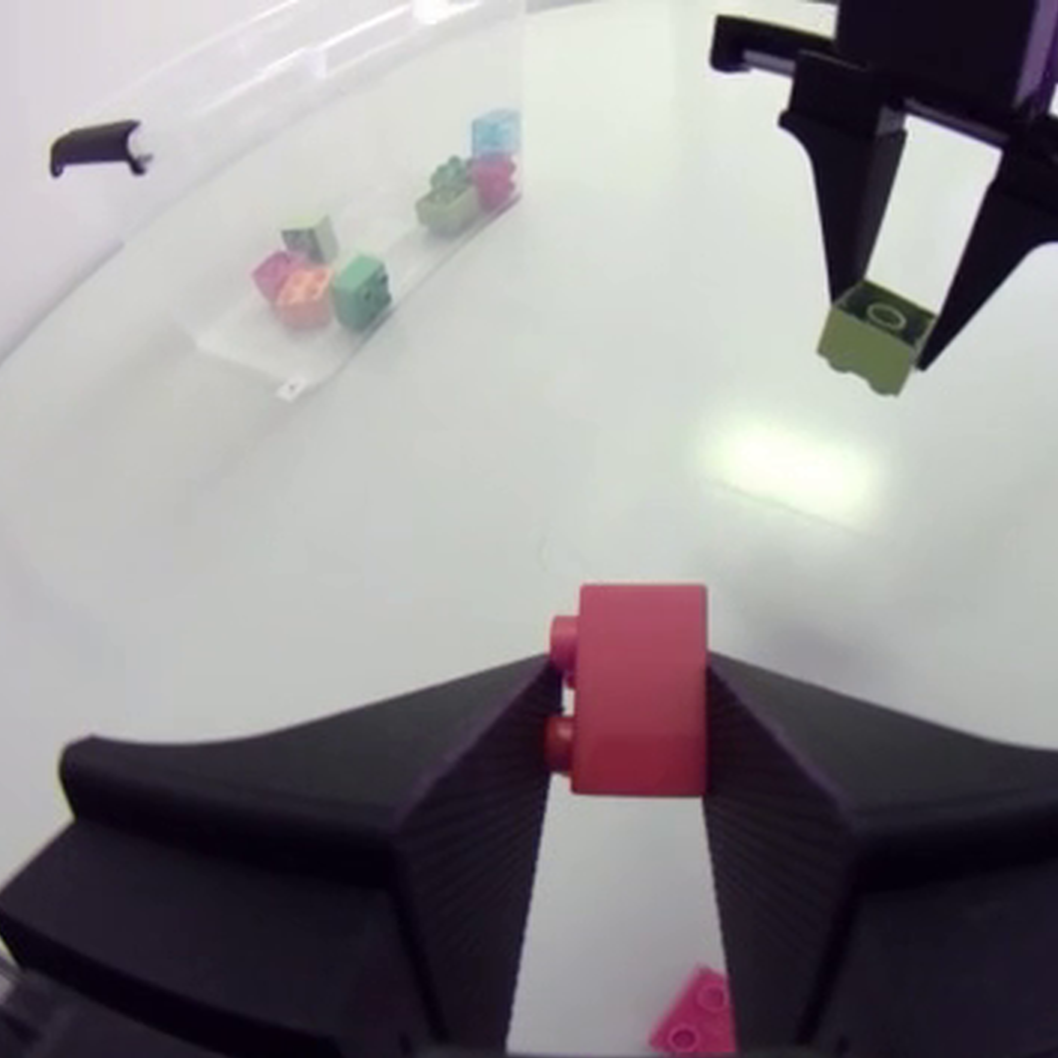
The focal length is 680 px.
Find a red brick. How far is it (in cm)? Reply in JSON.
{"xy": [632, 688], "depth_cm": 9.7}
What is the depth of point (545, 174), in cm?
48.3
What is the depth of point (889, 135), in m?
0.184
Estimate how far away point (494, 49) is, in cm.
34.9
